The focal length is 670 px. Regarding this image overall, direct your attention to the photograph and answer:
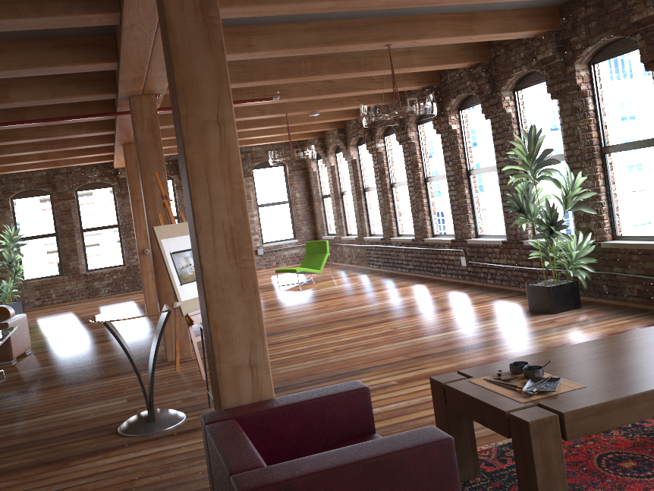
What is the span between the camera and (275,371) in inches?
261

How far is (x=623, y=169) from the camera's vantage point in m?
7.37

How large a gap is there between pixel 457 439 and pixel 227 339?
4.29 feet

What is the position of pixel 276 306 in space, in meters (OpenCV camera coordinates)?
(-0.82, 0.99, 10.89)

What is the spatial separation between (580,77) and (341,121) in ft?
24.6

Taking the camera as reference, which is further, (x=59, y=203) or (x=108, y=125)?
(x=59, y=203)

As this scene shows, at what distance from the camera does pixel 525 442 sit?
114 inches

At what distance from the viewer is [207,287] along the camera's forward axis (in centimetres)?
348

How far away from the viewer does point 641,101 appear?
22.9 ft

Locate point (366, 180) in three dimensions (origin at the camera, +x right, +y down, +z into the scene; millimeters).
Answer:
(841, -1411, 14485)

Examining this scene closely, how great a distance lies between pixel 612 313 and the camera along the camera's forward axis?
23.4 ft

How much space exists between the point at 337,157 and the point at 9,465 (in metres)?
11.9

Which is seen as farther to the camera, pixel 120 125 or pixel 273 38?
pixel 120 125

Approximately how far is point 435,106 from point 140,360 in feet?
14.8

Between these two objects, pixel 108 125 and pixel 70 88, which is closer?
pixel 70 88

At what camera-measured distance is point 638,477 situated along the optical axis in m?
3.41

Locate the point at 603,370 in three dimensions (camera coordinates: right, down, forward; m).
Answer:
(1.36, 0.62, 3.41)

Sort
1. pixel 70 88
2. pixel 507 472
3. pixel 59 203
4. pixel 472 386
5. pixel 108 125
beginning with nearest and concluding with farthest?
pixel 472 386, pixel 507 472, pixel 70 88, pixel 108 125, pixel 59 203

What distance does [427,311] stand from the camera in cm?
869

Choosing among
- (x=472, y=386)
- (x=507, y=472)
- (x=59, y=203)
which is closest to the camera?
(x=472, y=386)

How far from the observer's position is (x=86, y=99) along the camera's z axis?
754 cm

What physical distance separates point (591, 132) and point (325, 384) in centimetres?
422

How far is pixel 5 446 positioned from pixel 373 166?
9393mm
